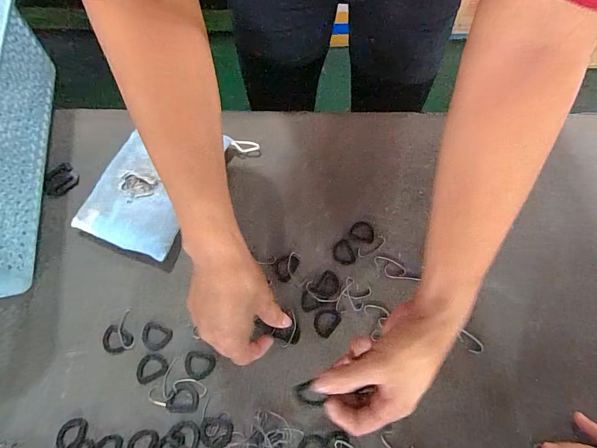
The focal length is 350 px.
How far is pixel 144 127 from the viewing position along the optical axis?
0.279 metres

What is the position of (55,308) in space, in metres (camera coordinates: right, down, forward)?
(-0.256, 0.088, 0.395)

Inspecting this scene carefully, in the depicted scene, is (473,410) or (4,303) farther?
(4,303)

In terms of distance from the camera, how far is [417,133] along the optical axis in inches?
16.55

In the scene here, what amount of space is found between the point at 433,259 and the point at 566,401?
229 millimetres

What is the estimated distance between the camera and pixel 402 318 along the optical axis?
0.895 feet

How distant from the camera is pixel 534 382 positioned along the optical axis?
33.8cm

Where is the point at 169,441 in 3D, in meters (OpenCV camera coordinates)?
(-0.118, 0.202, 0.339)

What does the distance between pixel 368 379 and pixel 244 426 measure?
0.155 meters

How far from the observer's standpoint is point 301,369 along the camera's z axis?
352 mm

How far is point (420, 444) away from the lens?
322mm

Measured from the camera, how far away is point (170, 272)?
0.396 metres

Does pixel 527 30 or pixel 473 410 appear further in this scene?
pixel 473 410

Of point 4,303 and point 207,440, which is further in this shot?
point 4,303

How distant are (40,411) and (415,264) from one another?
0.401 meters

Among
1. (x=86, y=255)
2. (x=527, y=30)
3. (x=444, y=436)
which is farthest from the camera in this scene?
(x=86, y=255)

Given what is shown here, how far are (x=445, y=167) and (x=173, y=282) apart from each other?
0.300m

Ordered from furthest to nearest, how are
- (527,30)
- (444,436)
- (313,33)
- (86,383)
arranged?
(313,33), (86,383), (444,436), (527,30)

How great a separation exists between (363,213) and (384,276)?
0.253 ft

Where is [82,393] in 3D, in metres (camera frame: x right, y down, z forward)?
(-0.209, 0.165, 0.363)

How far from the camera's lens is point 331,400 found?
275 millimetres

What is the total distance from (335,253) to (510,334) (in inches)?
8.12

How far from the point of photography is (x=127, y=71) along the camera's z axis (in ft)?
0.855
